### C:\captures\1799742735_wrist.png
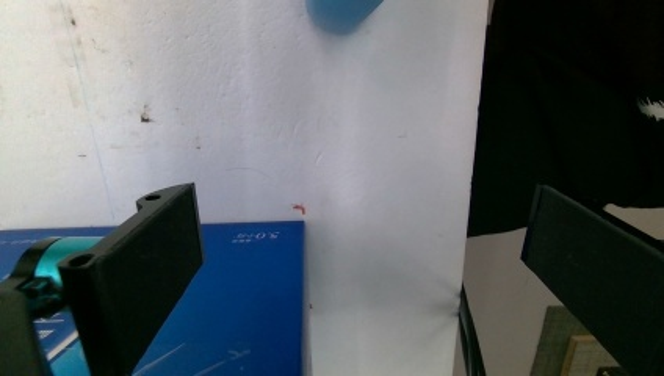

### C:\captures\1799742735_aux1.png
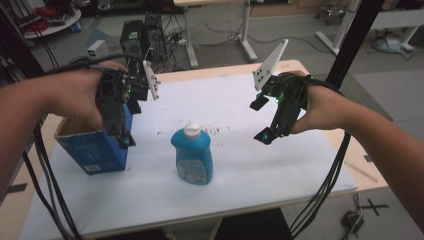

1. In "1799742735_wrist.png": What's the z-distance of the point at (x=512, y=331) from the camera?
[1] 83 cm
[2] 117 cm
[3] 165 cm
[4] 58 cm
[2] 117 cm
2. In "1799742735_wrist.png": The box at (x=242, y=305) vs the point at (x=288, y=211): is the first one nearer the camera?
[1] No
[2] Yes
[2] Yes
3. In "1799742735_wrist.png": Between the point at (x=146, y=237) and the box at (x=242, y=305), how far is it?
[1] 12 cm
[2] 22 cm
[1] 12 cm
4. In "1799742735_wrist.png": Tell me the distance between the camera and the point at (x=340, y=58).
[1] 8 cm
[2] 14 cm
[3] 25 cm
[3] 25 cm
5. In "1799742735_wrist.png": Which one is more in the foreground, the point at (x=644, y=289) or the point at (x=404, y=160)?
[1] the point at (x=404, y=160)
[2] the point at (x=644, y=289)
[2] the point at (x=644, y=289)
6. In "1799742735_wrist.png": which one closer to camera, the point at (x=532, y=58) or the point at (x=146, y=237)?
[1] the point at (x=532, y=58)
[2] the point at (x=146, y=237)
[2] the point at (x=146, y=237)
